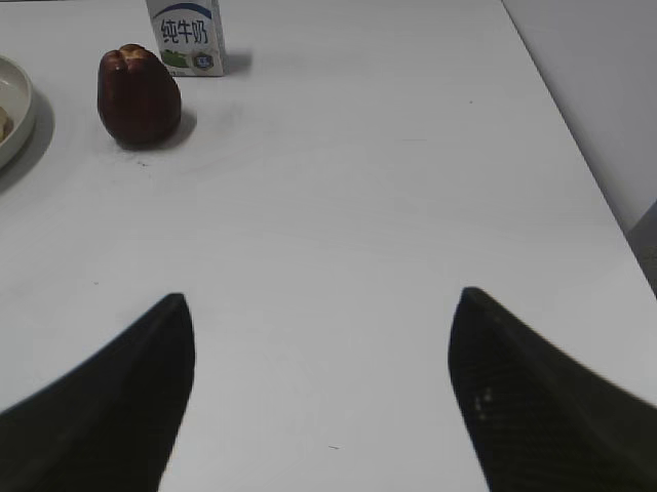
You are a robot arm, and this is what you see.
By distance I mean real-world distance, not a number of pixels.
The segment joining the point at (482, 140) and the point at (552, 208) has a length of 83 mm.
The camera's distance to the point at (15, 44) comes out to 537 mm.
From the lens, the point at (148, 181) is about 405 mm away.
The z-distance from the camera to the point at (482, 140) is 414 mm.
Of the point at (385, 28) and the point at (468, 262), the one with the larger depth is the point at (385, 28).
